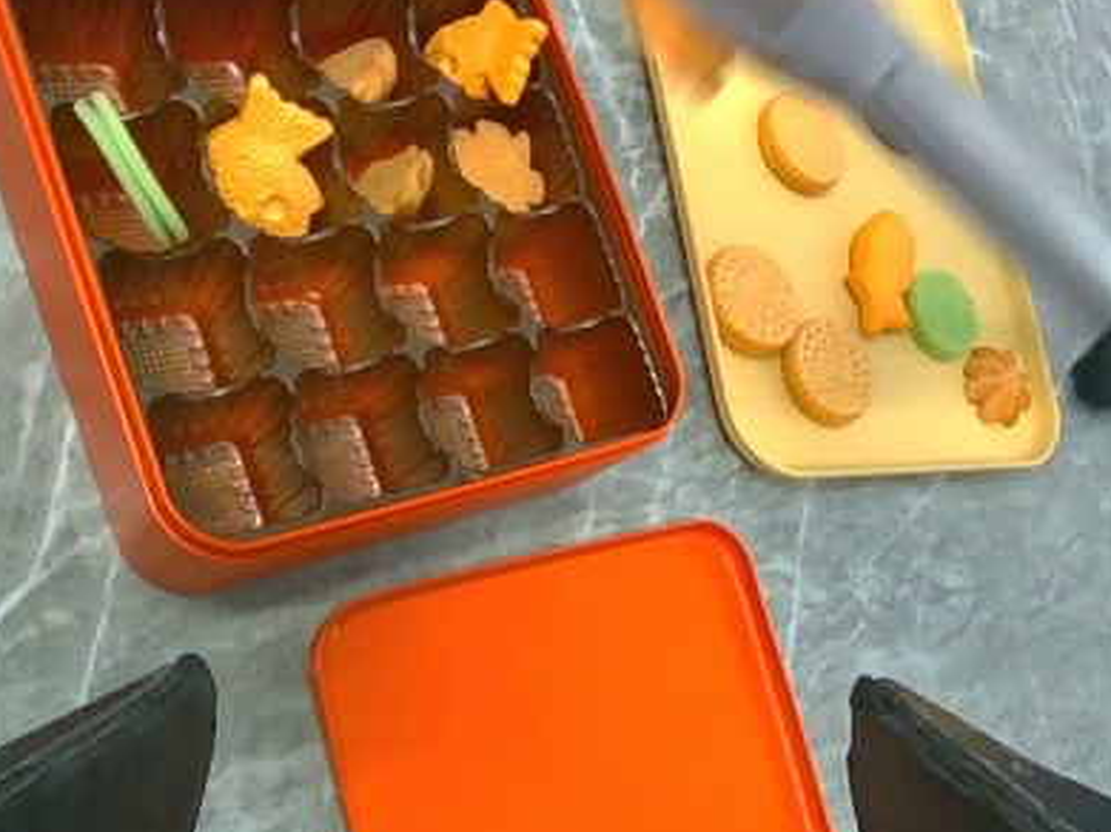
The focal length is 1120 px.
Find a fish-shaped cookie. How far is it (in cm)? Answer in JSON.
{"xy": [269, 186], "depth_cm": 34.3}
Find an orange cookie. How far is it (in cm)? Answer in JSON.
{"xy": [799, 135], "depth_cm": 51.3}
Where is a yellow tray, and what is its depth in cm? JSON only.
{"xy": [921, 425], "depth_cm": 52.9}
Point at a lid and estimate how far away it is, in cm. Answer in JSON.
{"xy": [579, 784], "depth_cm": 39.6}
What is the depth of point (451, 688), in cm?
37.9
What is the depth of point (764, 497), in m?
0.472
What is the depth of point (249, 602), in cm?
35.1
